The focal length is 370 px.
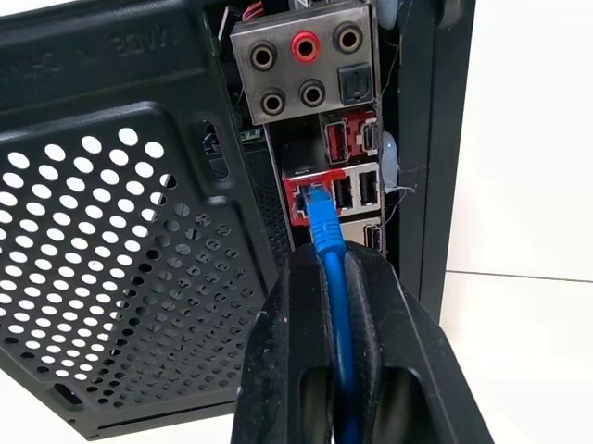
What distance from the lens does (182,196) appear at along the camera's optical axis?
0.114 m

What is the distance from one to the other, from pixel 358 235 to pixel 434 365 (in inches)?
2.91

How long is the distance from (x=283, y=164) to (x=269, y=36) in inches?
1.48

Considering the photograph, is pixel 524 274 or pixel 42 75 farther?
pixel 524 274

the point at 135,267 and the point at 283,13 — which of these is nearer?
the point at 283,13

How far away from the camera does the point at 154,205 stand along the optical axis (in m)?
0.114

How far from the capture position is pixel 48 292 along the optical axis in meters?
0.128

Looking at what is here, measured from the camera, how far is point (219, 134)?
10.5cm

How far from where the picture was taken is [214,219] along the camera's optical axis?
0.396 feet

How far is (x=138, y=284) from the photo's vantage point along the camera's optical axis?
0.132m

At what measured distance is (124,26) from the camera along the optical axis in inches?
3.31

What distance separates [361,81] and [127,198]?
77 mm

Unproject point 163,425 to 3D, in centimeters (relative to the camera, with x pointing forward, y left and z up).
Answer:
(19.1, 6.8, -10.8)

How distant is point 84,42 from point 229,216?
6.1 centimetres

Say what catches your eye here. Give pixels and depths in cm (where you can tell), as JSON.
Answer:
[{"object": "blue ethernet cable", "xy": [326, 228]}, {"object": "port", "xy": [304, 195], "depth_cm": 11.5}]

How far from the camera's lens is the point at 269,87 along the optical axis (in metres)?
0.098

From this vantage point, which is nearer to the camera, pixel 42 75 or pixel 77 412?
pixel 42 75

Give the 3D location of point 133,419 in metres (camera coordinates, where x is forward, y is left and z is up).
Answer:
(0.186, 0.081, -0.102)
